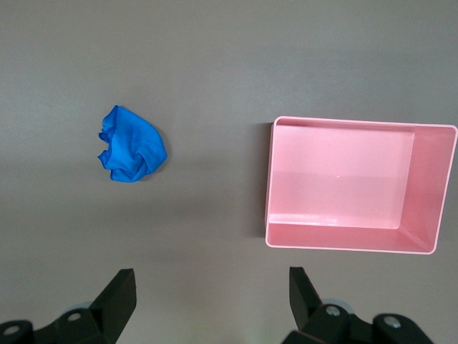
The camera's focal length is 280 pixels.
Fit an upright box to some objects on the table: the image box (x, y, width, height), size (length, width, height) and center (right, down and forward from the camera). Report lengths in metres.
1. blue cloth: [98, 105, 69, 77], [0.143, 0.126, 0.053], [-0.206, -0.056, 0.563] m

